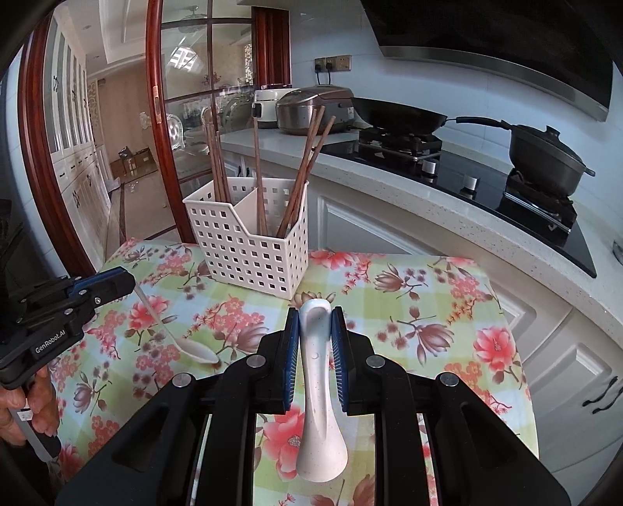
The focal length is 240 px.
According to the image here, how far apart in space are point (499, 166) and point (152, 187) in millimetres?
4062

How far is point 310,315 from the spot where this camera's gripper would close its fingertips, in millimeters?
7

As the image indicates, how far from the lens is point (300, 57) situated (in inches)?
41.61

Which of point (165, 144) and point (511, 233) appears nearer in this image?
point (511, 233)

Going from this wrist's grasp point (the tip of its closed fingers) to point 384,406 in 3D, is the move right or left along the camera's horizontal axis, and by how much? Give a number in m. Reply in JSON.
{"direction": "right", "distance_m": 0.020}

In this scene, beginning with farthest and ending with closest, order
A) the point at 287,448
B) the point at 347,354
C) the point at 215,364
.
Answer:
the point at 215,364 > the point at 287,448 > the point at 347,354

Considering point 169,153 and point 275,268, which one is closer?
point 275,268

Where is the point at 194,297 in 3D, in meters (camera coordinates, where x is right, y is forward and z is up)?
(-0.185, 0.337, -0.063)

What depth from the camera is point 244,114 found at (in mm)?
1307

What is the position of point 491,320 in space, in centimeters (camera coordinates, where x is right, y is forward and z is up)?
(27.1, 28.0, -9.6)

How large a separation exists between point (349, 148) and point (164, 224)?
2101 millimetres

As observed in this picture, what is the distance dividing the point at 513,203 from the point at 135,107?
20.646ft

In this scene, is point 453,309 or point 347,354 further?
point 453,309

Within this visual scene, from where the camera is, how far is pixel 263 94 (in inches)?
39.30

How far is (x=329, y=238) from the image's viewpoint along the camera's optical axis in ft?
2.29

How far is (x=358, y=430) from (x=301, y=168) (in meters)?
0.30

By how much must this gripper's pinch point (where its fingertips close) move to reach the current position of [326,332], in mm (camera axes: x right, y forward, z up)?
(6, -6, -3)

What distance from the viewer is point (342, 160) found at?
22.32 inches

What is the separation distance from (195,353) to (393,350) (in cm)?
24.4

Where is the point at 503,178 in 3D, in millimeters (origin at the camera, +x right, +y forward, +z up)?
(591, 542, 244)

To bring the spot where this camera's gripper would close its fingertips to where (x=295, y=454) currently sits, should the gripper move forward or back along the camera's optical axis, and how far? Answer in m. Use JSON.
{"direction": "forward", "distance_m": 0.044}

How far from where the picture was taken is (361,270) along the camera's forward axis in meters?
0.38

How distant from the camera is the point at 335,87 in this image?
817 millimetres

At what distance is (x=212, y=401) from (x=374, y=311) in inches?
10.99

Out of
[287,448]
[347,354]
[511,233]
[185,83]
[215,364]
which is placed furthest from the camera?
[185,83]

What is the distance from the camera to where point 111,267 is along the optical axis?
394 millimetres

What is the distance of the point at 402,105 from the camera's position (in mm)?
482
